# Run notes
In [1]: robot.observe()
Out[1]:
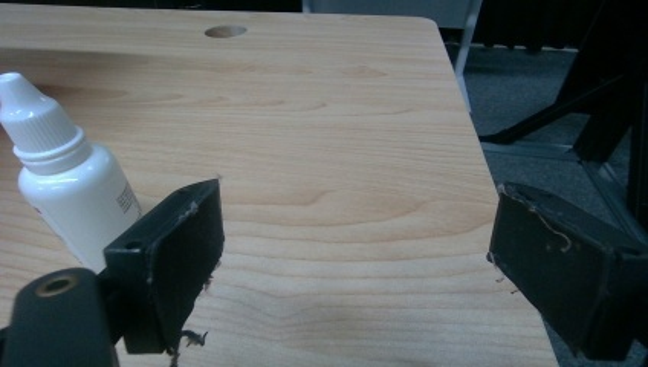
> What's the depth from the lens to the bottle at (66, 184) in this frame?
4.5 inches.
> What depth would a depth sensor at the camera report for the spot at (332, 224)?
6.6 inches.
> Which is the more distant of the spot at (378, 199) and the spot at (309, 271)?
The spot at (378, 199).
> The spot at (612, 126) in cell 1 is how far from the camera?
43.1 inches.
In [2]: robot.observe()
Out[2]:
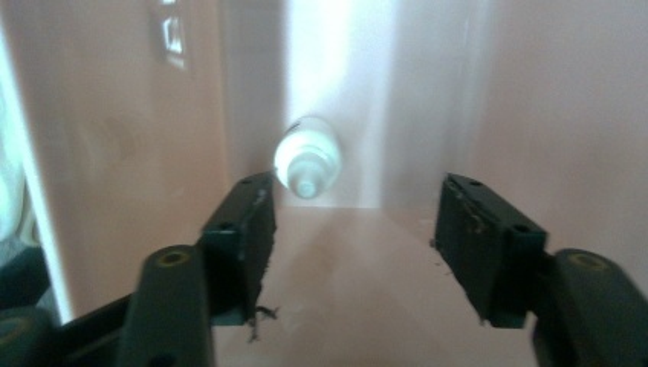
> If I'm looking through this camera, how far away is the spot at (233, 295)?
3.0 inches.
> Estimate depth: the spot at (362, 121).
7.4 inches.
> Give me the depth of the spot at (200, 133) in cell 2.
7.1 inches.
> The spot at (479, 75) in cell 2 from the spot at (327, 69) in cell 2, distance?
3.2 inches.
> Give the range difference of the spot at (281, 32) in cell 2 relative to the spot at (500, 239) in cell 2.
4.0 inches.
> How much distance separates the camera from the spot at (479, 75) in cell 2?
7.0 inches.
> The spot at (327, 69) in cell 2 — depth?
7.0 inches.
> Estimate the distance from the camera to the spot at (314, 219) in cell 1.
6.7 inches.
